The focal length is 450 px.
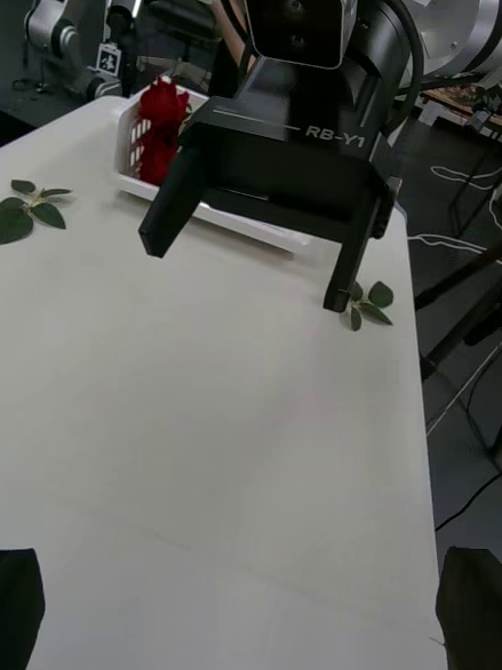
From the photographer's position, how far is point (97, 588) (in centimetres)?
33.3

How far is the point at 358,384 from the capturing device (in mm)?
582

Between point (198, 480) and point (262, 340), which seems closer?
point (198, 480)

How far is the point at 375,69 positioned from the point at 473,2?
20.2 cm

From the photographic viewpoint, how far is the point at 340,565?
15.94 inches

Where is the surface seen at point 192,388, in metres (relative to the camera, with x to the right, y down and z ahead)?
(-0.064, 0.059, 0.495)

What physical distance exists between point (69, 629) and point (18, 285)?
1.220ft

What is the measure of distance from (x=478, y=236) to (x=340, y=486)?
3222mm

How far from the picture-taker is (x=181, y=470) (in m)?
0.422

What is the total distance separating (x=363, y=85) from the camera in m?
0.242

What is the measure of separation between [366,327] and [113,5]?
1770 millimetres

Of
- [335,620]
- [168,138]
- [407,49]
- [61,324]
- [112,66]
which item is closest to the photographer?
[407,49]

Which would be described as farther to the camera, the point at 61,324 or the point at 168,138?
the point at 168,138

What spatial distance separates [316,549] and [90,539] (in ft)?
0.652

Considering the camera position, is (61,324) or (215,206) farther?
(61,324)

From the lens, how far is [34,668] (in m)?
0.290

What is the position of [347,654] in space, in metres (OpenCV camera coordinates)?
(0.077, 0.257, 0.355)

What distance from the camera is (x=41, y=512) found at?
14.10 inches

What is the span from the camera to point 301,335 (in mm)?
616

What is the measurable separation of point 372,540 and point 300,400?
16.8cm

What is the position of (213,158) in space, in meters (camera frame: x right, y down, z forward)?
(-0.021, -0.100, 0.255)

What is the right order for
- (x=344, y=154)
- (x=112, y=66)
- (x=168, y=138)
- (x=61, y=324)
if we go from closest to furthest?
(x=344, y=154), (x=61, y=324), (x=168, y=138), (x=112, y=66)

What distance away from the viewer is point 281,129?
22.8 cm
